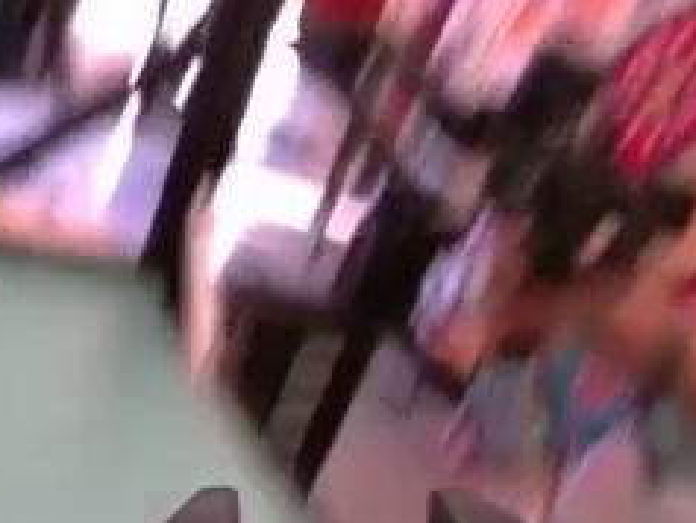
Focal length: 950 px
From the camera's point of view, is the spot at pixel (x=447, y=518) more than 5 centimeters away?

yes

From the camera's point of view, is the spot at pixel (x=248, y=92) more than 60 centimeters away?

yes

From the camera's point of view, is the spot at pixel (x=189, y=333) more than 40 centimeters away?

yes

From the camera's point of view, is the spot at pixel (x=157, y=286) more than 40 centimeters away?

yes

From the camera's point of view, is the spot at pixel (x=92, y=415) more than 100 centimeters away?

no

From the camera's point of view, is the spot at pixel (x=63, y=315) more than 40 centimeters away?

yes

For this image, is the spot at pixel (x=80, y=327) less than 54 centimeters away from the camera?

no

If you stretched a string from the spot at pixel (x=63, y=315) straight to the spot at pixel (x=157, y=286), how long would it be?

Just about 12.3 centimeters.

